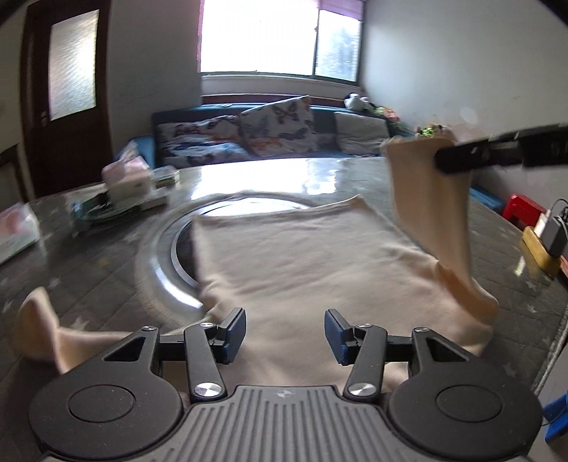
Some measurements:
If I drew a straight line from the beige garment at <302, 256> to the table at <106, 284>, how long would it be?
~0.244 m.
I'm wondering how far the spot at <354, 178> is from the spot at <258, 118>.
~1.666 m.
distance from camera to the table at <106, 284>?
~0.255 m.
